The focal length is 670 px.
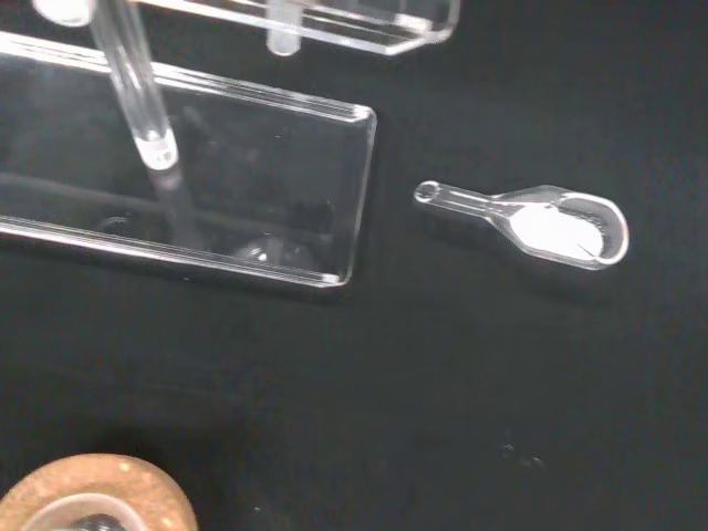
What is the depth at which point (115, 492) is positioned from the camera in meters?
0.26

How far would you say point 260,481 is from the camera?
0.29 metres

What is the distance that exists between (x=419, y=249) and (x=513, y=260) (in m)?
0.05

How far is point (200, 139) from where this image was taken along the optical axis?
0.33 m

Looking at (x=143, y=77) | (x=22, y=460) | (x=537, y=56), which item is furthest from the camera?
(x=537, y=56)

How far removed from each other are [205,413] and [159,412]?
0.02 m

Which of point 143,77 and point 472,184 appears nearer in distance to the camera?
point 143,77

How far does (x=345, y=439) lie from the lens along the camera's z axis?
0.30m

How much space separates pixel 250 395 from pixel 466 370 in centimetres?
10.1

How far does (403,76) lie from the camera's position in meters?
0.36

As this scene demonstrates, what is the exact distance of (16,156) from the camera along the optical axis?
32.0 cm

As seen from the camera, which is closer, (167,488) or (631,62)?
(167,488)

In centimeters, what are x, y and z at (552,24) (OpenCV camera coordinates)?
(11.0, -13.6, 38.3)

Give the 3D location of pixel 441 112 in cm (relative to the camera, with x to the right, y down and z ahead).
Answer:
(4.5, -8.2, 35.8)

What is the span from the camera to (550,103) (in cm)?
36.8

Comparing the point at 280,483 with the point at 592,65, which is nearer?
the point at 280,483

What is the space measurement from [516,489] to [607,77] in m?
0.23

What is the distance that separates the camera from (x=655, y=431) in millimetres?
325

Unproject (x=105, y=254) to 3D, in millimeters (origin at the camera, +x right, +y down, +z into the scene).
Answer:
(-116, -5, 313)

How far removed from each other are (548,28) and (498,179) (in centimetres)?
10.0

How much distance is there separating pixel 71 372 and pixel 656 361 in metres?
0.27

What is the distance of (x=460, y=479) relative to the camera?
307 mm

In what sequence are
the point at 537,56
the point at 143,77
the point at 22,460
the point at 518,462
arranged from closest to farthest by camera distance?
the point at 143,77, the point at 22,460, the point at 518,462, the point at 537,56
